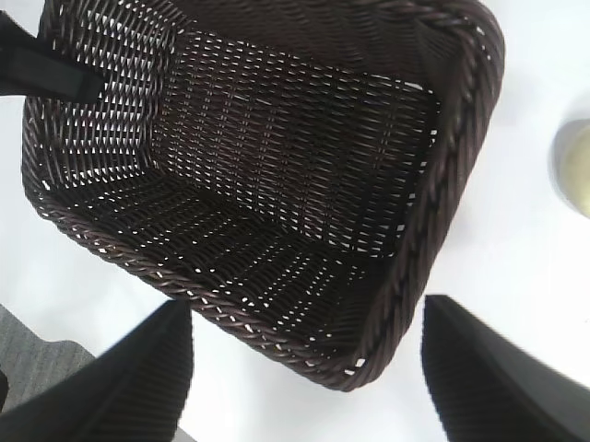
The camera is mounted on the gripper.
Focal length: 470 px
> Depth reading at the pastry at x=573, y=166 in m? Number only.
0.256
> Need the farther of pixel x=267, y=114 and pixel x=480, y=248 from the camera.
pixel x=267, y=114
> Let me know the depth of pixel x=514, y=61. In m, please. Number only.
0.296
> Give the depth of pixel x=395, y=422 relative to the camera. In m, please. Number only.
0.300
> Would you say pixel x=253, y=125 lies more than 0.15 m from where the camera is? Reply YES or NO.
YES
